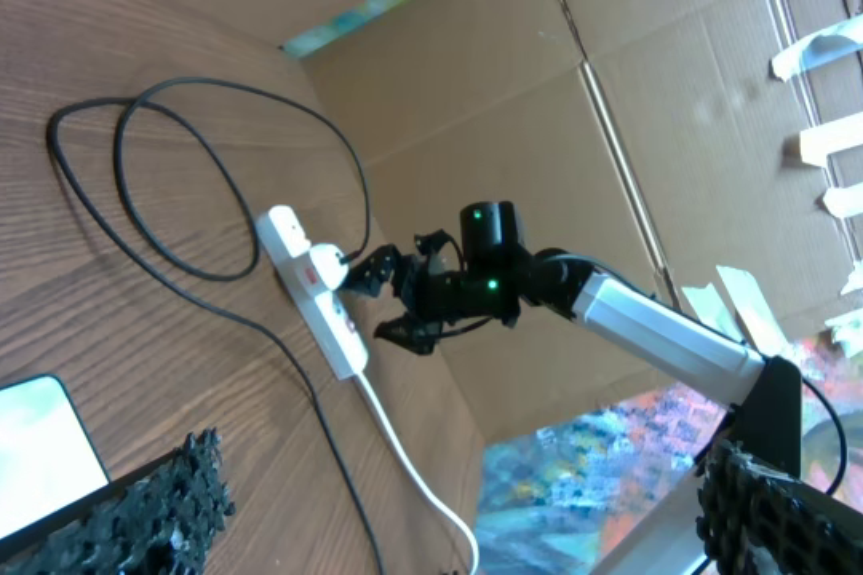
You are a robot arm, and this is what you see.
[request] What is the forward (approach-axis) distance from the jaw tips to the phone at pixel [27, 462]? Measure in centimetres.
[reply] roughly 12.0 centimetres
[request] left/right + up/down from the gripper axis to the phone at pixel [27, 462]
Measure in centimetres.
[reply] left 21.9 centimetres; down 11.8 centimetres
